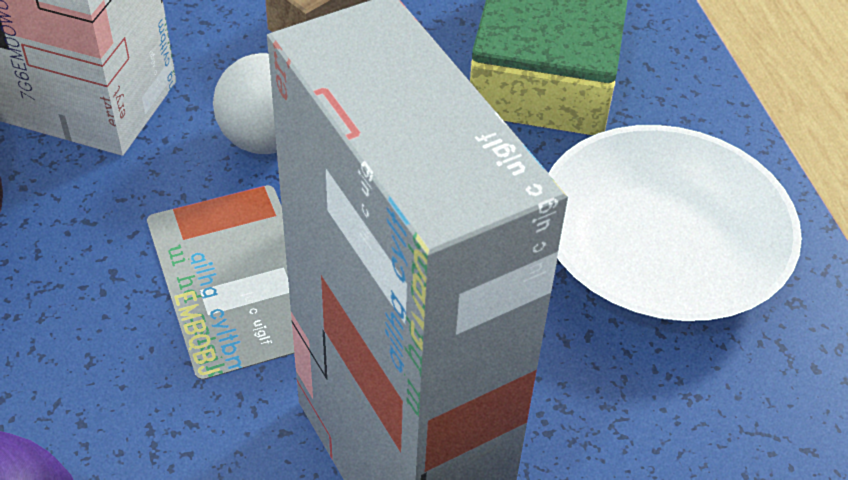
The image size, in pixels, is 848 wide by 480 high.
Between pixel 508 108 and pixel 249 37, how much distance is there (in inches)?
5.21

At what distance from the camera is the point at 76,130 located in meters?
0.511

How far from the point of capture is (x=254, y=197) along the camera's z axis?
0.500 metres

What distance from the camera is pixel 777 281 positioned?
45.5 centimetres

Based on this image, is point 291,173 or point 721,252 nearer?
point 291,173

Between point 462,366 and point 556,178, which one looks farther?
point 556,178

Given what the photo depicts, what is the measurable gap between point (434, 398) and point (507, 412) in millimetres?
35

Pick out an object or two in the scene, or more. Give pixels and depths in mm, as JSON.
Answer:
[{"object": "card", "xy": [227, 279], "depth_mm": 471}]

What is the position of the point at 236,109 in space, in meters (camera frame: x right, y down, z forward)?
(-0.077, -0.053, 0.488)

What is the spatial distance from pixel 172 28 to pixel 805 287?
311mm

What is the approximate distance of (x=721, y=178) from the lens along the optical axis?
0.502 m

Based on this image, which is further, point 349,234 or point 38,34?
point 38,34

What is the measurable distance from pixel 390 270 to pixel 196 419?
172mm

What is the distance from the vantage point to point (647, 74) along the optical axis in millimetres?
559

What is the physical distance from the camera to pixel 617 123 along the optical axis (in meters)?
0.537

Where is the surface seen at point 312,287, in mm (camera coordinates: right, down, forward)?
(-33, 14, 357)

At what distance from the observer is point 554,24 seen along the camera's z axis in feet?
1.710

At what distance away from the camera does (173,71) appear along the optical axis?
0.539 metres
